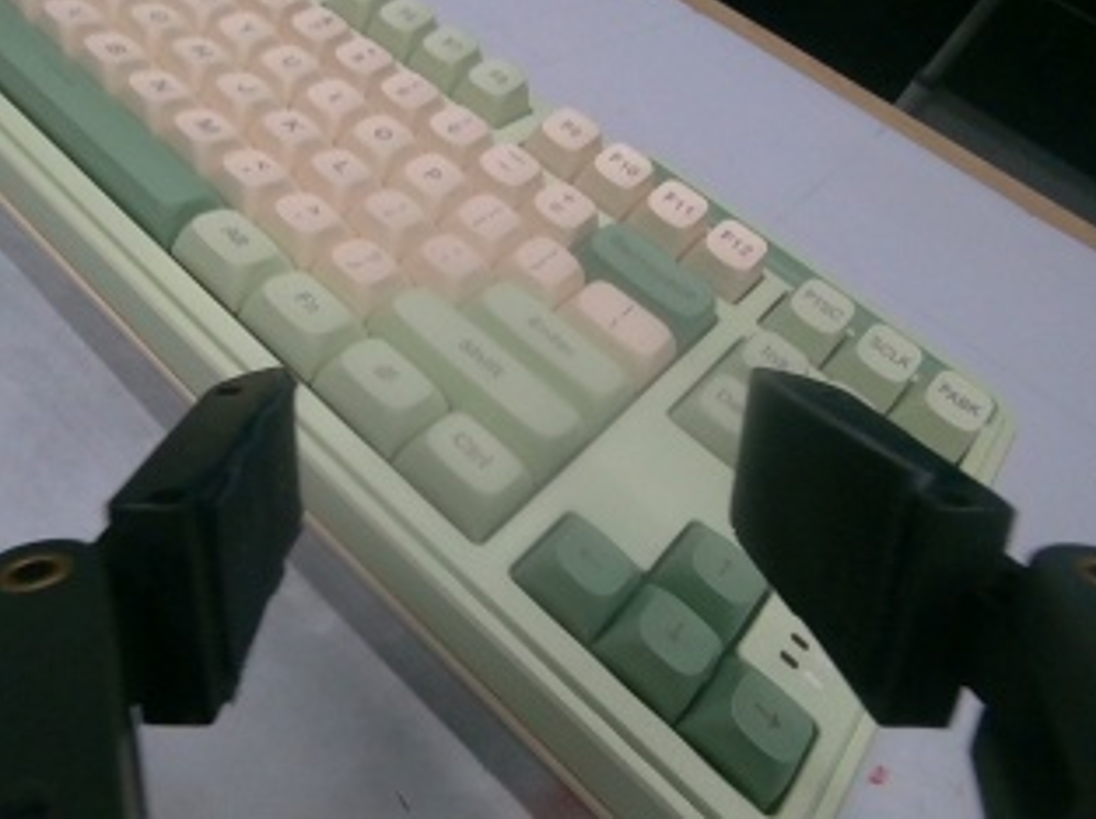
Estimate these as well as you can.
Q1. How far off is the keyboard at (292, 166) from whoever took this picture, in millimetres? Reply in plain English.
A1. The estimated depth of the keyboard at (292, 166) from the camera is 189 mm.

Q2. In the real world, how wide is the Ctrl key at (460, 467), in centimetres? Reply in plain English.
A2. The physical width of the Ctrl key at (460, 467) comes out to 2.2 cm.

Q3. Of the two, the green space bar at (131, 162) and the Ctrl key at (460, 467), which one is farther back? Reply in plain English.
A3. Out of the green space bar at (131, 162) and the Ctrl key at (460, 467), the one further from the camera is the green space bar.

